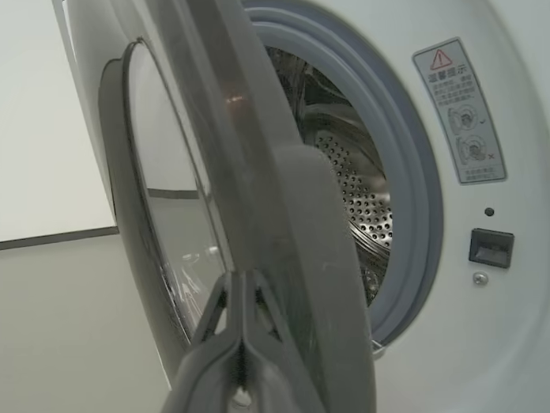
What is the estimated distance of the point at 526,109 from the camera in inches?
8.45

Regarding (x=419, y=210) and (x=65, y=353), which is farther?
(x=65, y=353)

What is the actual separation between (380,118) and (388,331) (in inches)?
6.91

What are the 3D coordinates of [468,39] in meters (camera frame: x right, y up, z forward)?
(0.105, 0.091, 0.226)

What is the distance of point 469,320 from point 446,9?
20.0cm

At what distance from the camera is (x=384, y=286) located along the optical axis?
0.315 meters

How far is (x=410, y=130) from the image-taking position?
26.7 cm

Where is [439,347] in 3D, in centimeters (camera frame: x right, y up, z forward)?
(12.4, -10.8, 30.6)

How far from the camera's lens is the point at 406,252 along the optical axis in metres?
0.295

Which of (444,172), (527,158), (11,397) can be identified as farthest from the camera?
(11,397)

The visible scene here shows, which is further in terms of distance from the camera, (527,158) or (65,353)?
(65,353)

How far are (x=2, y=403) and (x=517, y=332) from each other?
0.999 m

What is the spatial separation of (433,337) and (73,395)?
78.9cm

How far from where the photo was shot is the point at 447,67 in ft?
0.788

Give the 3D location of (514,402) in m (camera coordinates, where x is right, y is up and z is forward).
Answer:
(0.152, -0.125, 0.258)

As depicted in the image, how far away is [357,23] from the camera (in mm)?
266

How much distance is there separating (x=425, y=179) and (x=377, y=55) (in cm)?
8.8

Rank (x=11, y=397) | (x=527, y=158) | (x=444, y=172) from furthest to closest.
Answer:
(x=11, y=397), (x=444, y=172), (x=527, y=158)

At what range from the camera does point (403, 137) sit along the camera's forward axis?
0.270m

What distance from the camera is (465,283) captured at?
0.906ft

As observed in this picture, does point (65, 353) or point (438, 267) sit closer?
point (438, 267)

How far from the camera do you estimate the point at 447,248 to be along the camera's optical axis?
0.278 meters

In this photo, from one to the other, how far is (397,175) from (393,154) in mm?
15
